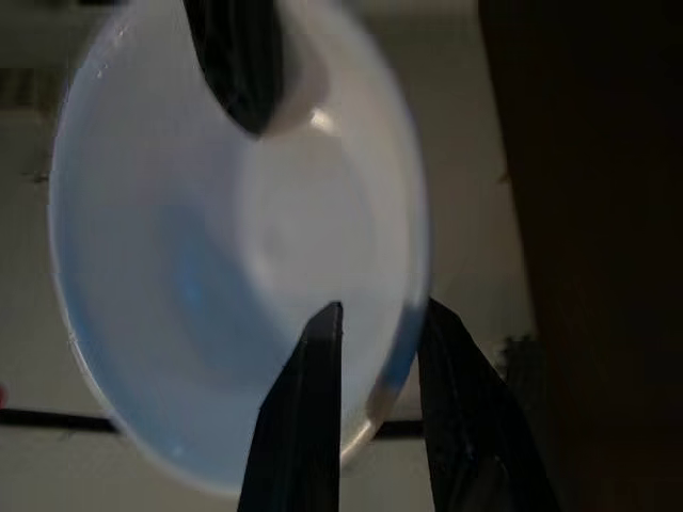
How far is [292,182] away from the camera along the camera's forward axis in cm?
14.4

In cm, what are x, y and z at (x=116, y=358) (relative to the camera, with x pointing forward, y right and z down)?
(14.9, -7.8, 3.6)

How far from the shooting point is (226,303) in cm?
16.1

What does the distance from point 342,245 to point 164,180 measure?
73mm

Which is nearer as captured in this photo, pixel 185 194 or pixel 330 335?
pixel 330 335

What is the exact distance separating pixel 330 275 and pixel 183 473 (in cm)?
7.6

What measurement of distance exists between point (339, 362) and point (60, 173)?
129 millimetres

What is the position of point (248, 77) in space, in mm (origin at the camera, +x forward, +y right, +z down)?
(117, -26, -48)

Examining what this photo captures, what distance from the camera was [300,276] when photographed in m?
0.148

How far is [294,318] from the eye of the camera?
0.150 metres

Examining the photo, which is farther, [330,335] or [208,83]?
[208,83]

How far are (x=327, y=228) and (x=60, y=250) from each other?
9.6 centimetres

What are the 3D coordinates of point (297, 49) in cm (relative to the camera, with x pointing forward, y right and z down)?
(11.5, -1.3, -5.5)

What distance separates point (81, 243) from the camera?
0.156 metres

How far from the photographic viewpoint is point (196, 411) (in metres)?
0.145

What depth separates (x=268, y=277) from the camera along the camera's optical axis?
0.511 ft

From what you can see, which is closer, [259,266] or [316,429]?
[316,429]

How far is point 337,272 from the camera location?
0.452 ft

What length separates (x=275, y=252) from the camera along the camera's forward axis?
152 mm

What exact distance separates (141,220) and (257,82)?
74 millimetres

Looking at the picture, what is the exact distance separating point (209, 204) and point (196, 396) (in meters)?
0.068
